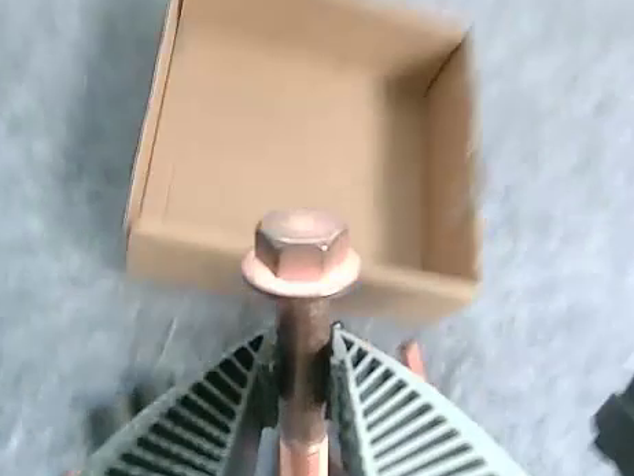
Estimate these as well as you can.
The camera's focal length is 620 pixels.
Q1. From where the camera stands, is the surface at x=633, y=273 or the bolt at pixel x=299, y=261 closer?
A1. bolt at pixel x=299, y=261

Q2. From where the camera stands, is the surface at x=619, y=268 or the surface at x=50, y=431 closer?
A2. surface at x=50, y=431

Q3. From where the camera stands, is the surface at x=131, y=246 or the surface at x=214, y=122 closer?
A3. surface at x=131, y=246

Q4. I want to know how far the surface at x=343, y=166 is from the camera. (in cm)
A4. 33.3

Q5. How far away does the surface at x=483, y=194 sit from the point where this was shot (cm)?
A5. 35.2

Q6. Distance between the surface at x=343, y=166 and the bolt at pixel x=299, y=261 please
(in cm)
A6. 22.9

